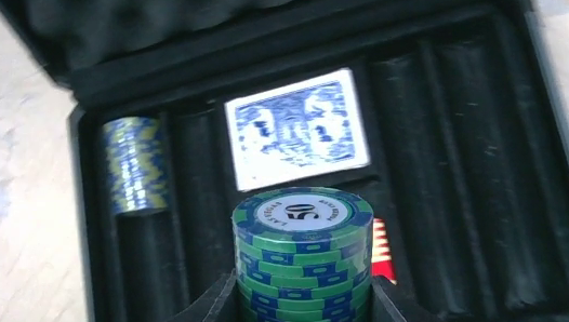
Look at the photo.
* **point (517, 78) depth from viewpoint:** 27.3 cm
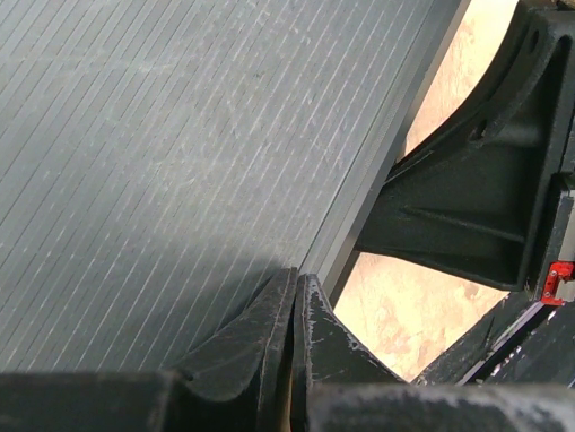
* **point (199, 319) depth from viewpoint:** 14.0 cm
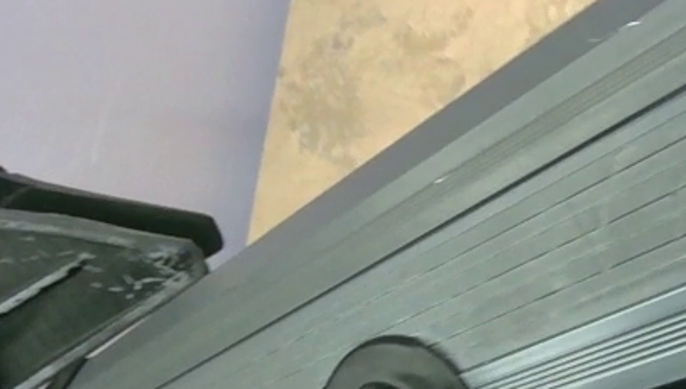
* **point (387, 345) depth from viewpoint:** 10.9 cm
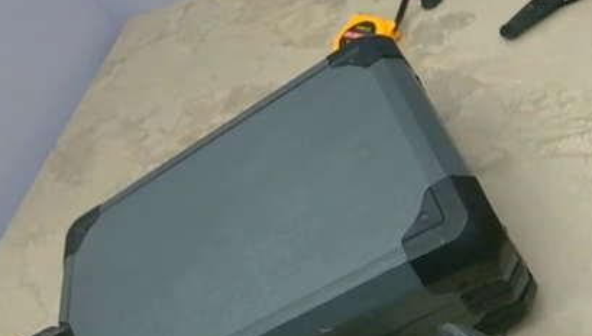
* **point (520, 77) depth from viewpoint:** 49.8 cm
